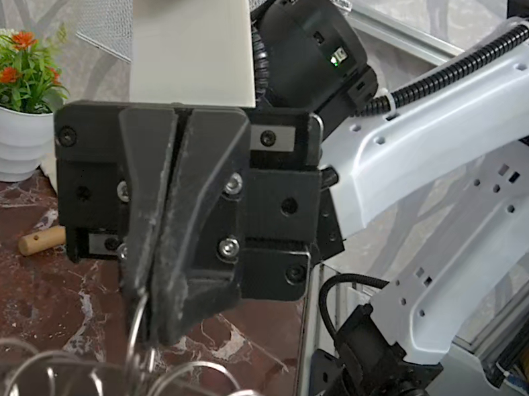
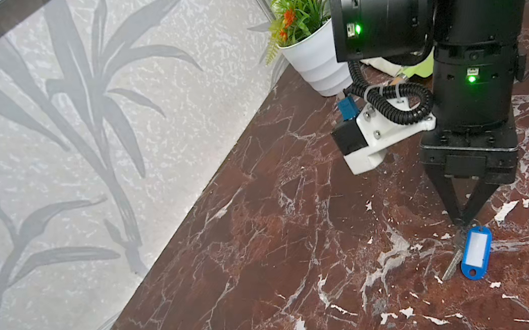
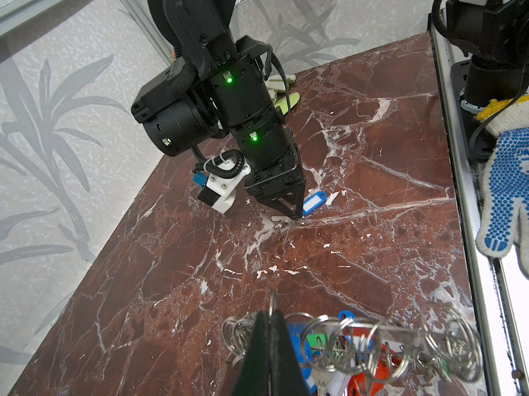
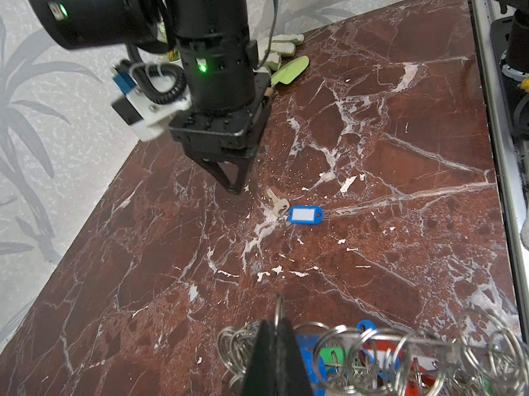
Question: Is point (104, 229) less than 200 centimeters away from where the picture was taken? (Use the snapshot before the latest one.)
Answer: Yes

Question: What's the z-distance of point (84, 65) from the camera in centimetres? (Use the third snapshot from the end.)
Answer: About 65.3 centimeters

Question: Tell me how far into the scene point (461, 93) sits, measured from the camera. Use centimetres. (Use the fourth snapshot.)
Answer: About 33.0 centimeters

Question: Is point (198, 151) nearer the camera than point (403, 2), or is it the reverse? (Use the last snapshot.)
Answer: Point (198, 151)

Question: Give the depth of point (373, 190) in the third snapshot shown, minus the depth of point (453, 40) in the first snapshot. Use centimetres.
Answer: -35.4 centimeters

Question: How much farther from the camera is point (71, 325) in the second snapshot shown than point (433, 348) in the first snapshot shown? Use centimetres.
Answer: 17.1 centimeters

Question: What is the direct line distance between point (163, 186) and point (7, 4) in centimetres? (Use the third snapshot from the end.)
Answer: About 31.9 centimeters

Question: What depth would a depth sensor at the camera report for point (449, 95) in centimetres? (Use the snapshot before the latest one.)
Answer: About 34.3 centimeters

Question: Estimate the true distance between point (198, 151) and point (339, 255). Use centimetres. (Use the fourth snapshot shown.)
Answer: About 18.4 centimeters

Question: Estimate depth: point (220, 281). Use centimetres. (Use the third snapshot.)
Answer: About 35.6 centimeters

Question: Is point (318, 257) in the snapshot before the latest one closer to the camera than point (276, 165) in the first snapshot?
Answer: No

